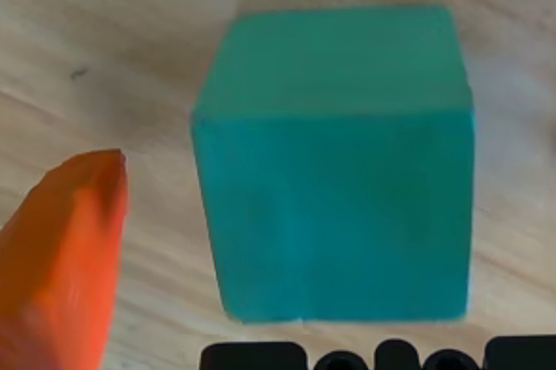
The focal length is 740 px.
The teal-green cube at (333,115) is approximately 4.0 cm in width.
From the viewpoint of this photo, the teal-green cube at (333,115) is 10.5 cm away.
